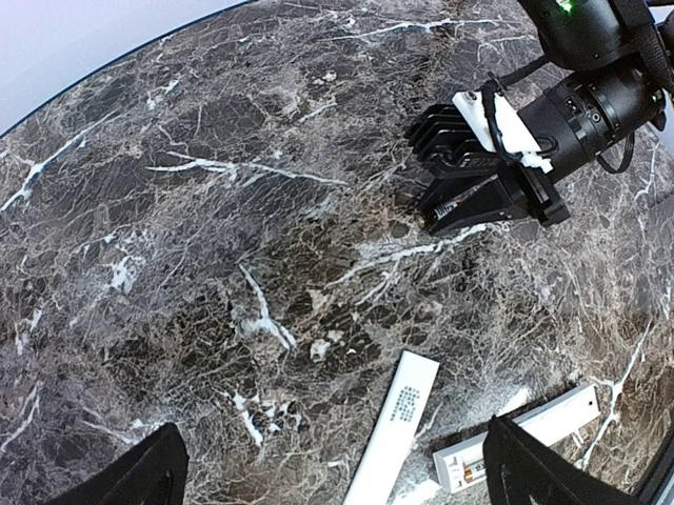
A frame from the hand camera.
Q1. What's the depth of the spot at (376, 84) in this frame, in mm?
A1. 333 mm

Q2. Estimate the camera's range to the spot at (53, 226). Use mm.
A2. 252 mm

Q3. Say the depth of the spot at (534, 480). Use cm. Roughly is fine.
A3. 6 cm

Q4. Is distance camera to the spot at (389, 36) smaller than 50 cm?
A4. yep

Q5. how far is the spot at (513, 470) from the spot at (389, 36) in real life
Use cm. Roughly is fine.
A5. 43 cm

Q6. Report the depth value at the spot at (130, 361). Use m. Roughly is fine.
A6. 0.23 m

